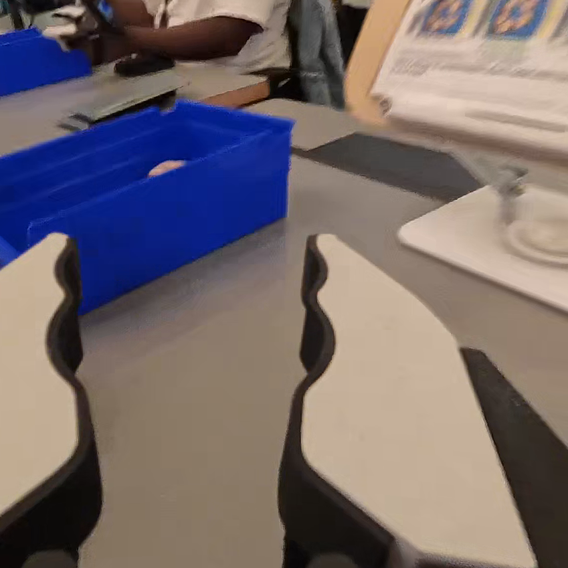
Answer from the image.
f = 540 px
Tell me how far it is between the spot at (x=279, y=308) and the spot at (x=22, y=54). I need it in metres. Round it. Return JSON.
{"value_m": 1.22}

Say whether the spot at (x=104, y=421) is located less than 0.14 m from the camera that shot this. Return JSON.
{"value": false}

what is distance of the spot at (x=295, y=550) to the camera
I need it in metres. Round it. Return JSON.
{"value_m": 0.27}

What's the z-distance of the spot at (x=177, y=318) from the camera? I need it in metres. Round it. Return JSON.
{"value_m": 0.44}

Camera distance of the spot at (x=136, y=203)? I need it in metres. Round it. Return JSON.
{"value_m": 0.44}

